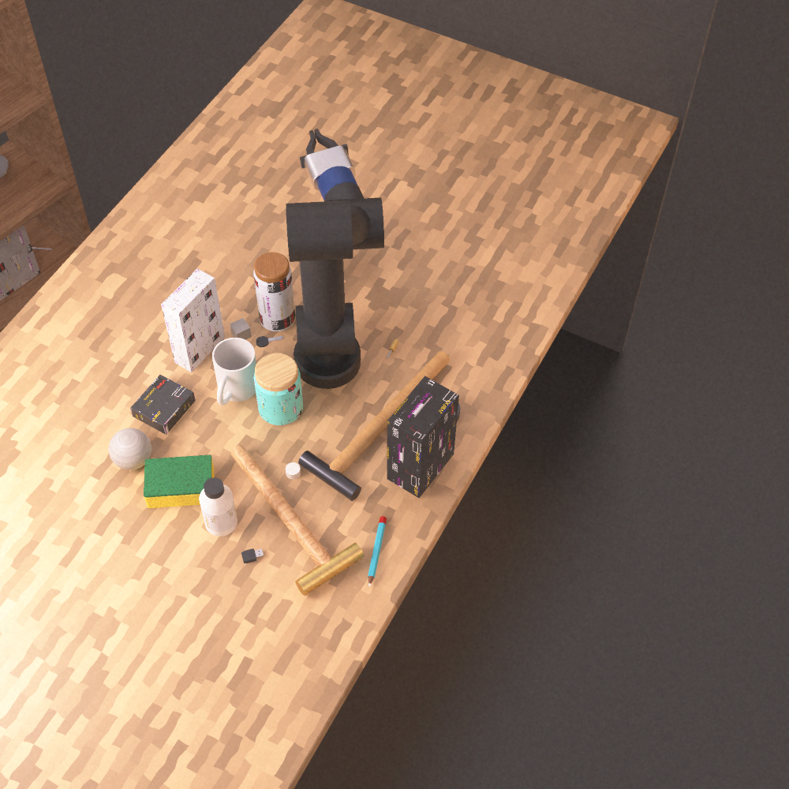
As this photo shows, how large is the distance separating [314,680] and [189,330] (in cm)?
61.7

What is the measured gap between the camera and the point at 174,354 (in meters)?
2.086

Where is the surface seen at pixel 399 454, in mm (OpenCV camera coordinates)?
(8, 92, 1893)

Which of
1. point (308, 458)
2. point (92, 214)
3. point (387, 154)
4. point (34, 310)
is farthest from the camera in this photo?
point (92, 214)

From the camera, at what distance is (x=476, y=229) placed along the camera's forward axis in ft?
7.527

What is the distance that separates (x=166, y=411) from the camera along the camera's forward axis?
2020 mm

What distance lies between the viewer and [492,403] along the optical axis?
2.068 metres

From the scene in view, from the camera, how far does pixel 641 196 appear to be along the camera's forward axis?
2.682 meters

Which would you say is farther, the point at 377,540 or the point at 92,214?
the point at 92,214

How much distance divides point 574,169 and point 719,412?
909 mm

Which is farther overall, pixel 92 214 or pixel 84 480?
pixel 92 214

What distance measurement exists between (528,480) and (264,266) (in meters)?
1.089

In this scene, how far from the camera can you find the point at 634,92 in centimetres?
248.0

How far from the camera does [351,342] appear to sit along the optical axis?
6.577 ft

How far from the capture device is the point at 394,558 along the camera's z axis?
74.79 inches

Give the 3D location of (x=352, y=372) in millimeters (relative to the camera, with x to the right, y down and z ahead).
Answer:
(-72, -37, 2074)

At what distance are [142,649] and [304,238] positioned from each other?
652mm

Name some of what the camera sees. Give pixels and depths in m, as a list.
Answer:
- pencil (376, 549): 1.897 m
